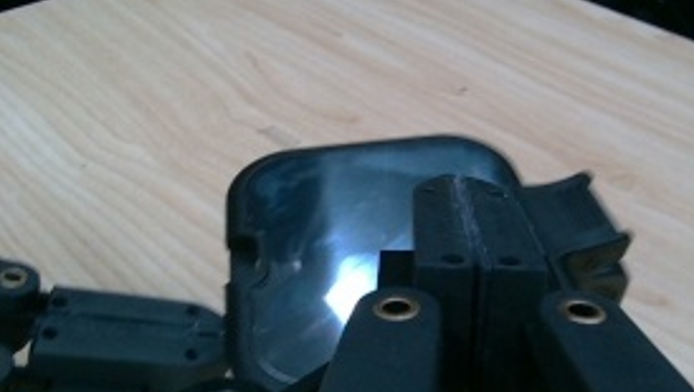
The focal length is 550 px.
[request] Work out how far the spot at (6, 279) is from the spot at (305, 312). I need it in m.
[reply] 0.066
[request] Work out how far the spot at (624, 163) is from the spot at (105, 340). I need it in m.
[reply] 0.248
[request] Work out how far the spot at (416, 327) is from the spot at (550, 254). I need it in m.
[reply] 0.039
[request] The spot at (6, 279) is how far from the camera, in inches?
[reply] 5.0
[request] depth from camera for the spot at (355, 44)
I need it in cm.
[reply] 35.4
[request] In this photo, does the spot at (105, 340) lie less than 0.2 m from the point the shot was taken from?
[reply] Yes.
